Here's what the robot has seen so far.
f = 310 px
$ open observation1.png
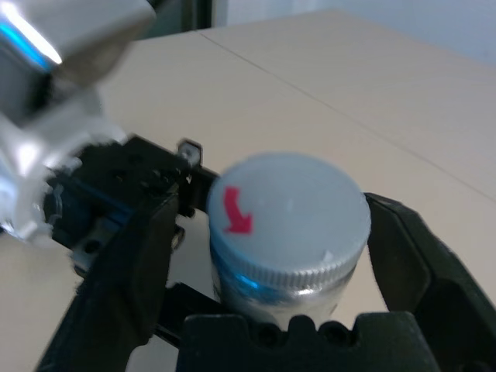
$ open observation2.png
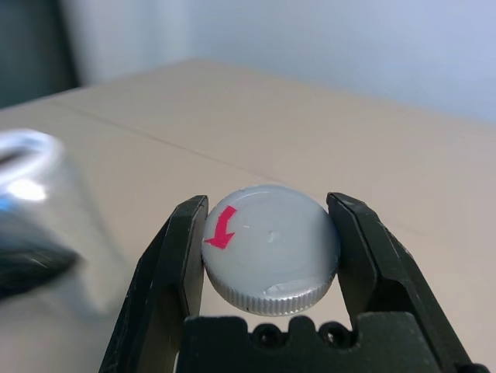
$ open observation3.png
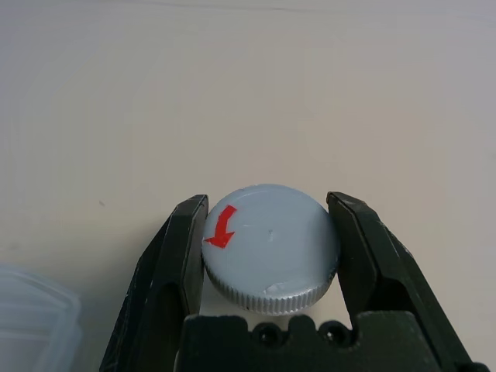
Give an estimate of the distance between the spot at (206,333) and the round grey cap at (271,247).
0.050m.
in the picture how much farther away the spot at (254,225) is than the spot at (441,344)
0.052m.
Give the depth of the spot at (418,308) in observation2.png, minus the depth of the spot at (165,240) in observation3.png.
-0.023m.
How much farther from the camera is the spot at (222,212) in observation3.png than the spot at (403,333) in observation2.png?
0.057m.
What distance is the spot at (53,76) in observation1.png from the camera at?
0.100m.
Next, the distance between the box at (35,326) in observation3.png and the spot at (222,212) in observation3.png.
0.102m.
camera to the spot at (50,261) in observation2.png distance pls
0.173m.
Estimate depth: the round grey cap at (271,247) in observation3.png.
0.108m.
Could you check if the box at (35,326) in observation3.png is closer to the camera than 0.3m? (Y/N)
Y.
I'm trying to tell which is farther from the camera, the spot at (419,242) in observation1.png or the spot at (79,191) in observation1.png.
The spot at (79,191) in observation1.png.
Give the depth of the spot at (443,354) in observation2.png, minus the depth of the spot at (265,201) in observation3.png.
-0.060m.
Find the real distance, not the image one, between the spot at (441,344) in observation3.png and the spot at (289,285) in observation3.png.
0.044m.
